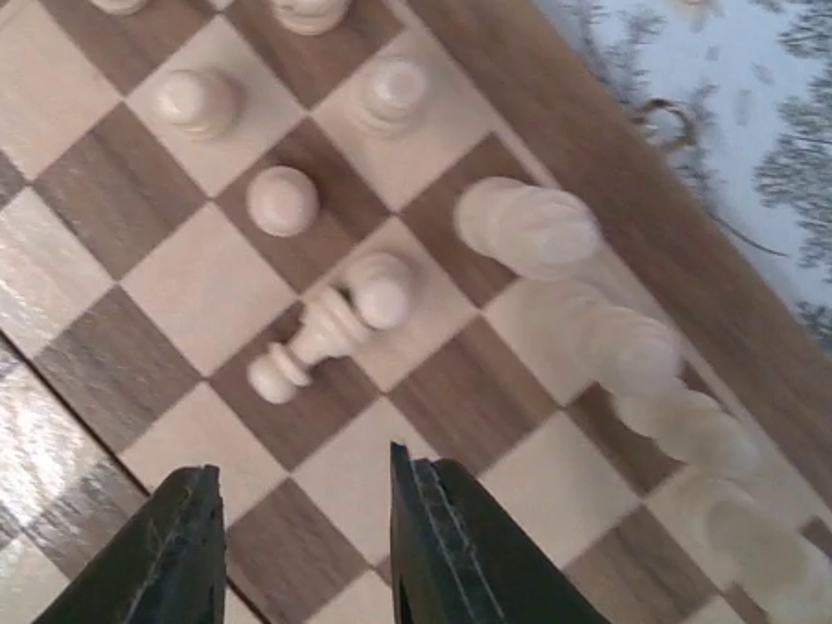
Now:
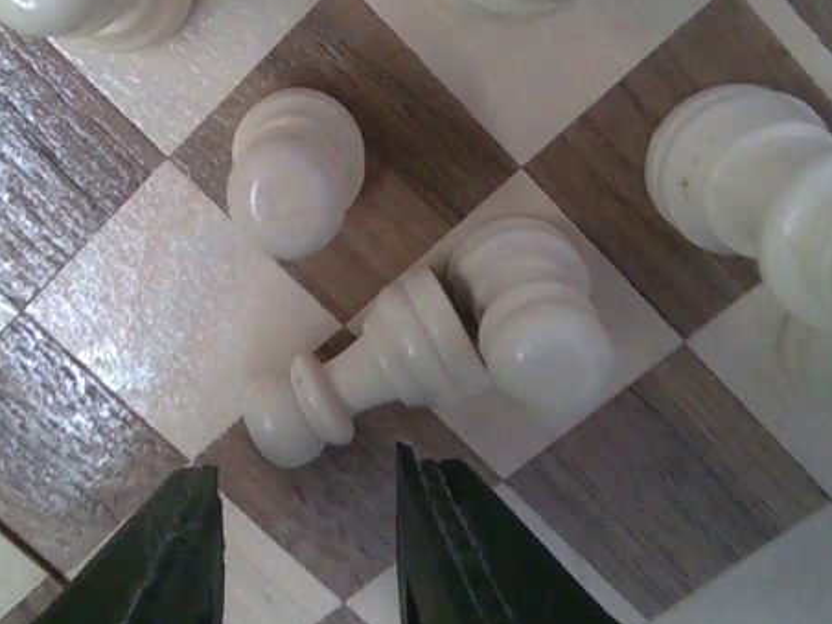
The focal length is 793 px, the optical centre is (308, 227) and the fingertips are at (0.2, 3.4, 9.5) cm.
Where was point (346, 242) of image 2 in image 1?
[303, 249]
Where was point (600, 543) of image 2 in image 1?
[439, 435]
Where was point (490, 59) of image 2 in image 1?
[379, 157]
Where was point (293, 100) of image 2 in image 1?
[281, 170]
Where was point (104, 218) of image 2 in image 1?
[171, 231]
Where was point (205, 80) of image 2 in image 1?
[235, 159]
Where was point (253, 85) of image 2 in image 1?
[260, 164]
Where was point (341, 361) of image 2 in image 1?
[302, 338]
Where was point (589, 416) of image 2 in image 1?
[431, 356]
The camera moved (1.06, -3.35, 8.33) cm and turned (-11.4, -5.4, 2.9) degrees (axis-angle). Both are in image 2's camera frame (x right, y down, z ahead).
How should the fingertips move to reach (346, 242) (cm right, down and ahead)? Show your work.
Match in image 1: (303, 249)
Lens distortion: small
With the camera's turn undone = (303, 249) rotated by (11.4, 5.4, -2.9) degrees = (376, 88)
Shift in y = 88 - 242 = -154 px
Pixels from centre = 88 - 227 = -139 px
Depth = (focal length * move down - pixels from centre * move ahead) / shift = (793 * (-3.35) - (-139) * 8.33) / (-154) = (-2656.55 - (-1157.87)) / (-154) = -1498.68 / (-154) = 9.7 cm
Right of the camera = (x - centre x) * depth / focal length = (346 - 308) * 9.7 / 793 = 0.5 cm
Down from the camera = (y - centre y) * depth / focal length = (242 - 227) * 9.7 / 793 = 0.2 cm
From the fingertips = (right, down, depth) - fingertips = (0.5, 0.2, 9.7) - (0.2, 3.4, 9.5) = (0.3, -3.2, 0.2) cm
If I closed now, would that point be between the fingertips? no
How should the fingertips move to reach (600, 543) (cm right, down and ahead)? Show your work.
Match in image 1: (439, 435)
Lens distortion: small
With the camera's turn undone = (439, 435) rotated by (11.4, 5.4, -2.9) degrees = (519, 267)
Shift in y = 267 - 543 = -276 px
Pixels from centre = 267 - 227 = 40 px
Depth = (focal length * move down - pixels from centre * move ahead) / shift = (793 * (-3.35) - 40 * 8.33) / (-276) = (-2656.55 - 333.2) / (-276) = -2989.75 / (-276) = 10.8 cm
Right of the camera = (x - centre x) * depth / focal length = (600 - 308) * 10.8 / 793 = 4.0 cm
Down from the camera = (y - centre y) * depth / focal length = (543 - 227) * 10.8 / 793 = 4.3 cm
From the fingertips = (right, down, depth) - fingertips = (4.0, 4.3, 10.8) - (0.2, 3.4, 9.5) = (3.8, 0.9, 1.3) cm
If I closed now, would that point be between the fingertips? maybe
